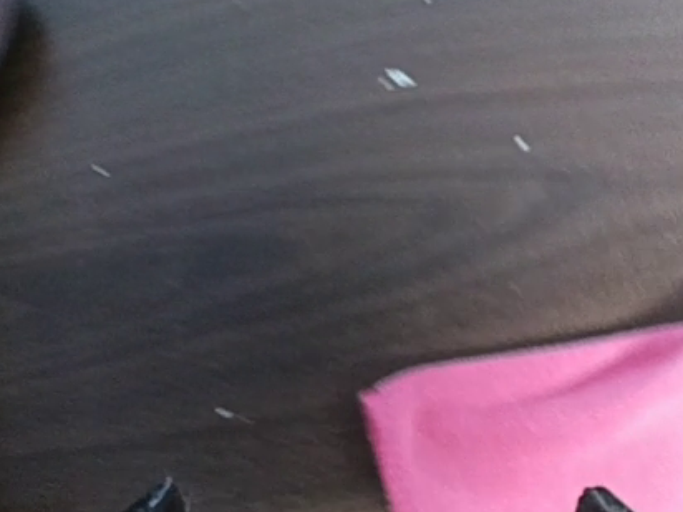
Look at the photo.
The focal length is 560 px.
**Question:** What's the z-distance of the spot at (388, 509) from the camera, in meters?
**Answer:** 0.164 m.

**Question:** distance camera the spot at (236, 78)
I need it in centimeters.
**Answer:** 22.2 cm.

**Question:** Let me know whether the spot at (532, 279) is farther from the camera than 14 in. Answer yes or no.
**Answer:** No.

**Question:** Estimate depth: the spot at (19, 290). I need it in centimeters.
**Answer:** 19.9 cm.

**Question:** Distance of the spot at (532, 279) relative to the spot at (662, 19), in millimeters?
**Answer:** 151 mm.

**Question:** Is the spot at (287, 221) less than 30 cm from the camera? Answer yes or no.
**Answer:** Yes.

